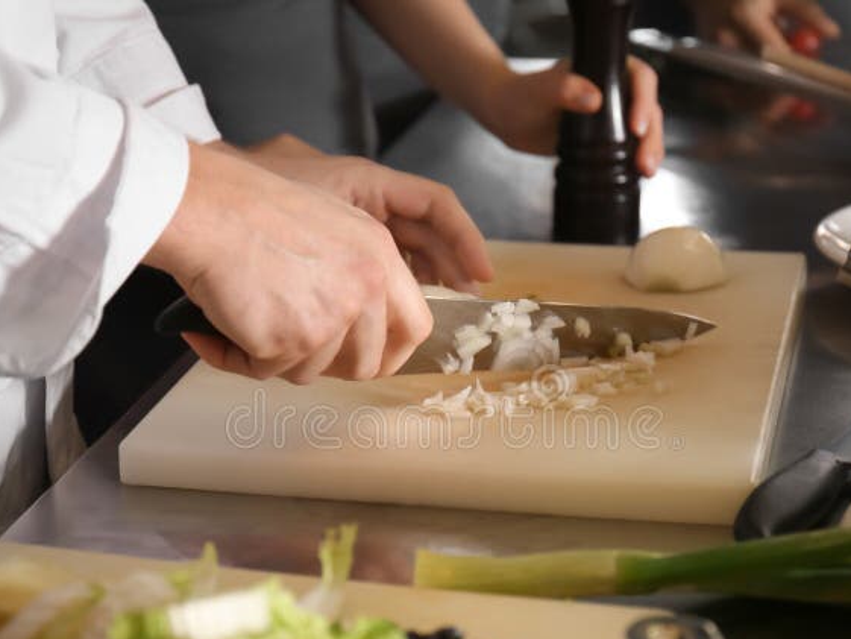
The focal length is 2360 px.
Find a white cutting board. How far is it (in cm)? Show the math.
Position in the image: (502, 456)
Endpoints: (120, 462), (781, 383)
Apparent span = sqrt((781 - 120)^2 + (462 - 383)^2) = 666 px
Physical span: about 38.0 cm
Depth = focal length * physical span / apparent span = 2360 * 38.0 / 666 = 134.7 cm
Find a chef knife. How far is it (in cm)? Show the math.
Position in the image: (475, 310)
Endpoints: (157, 328), (712, 328)
Apparent span = 712 - 157 = 555 px
Physical span: about 33.9 cm
Depth = focal length * physical span / apparent span = 2360 * 33.9 / 555 = 144.2 cm
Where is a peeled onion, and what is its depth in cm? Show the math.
Position in the image: (675, 261)
Endpoints: (628, 264), (722, 260)
Apparent span = sqrt((722 - 628)^2 + (264 - 260)^2) = 94 px
Physical span: about 6.1 cm
Depth = focal length * physical span / apparent span = 2360 * 6.1 / 94 = 153.1 cm
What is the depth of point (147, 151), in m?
1.221
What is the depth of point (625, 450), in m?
1.321
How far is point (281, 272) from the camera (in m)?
1.258
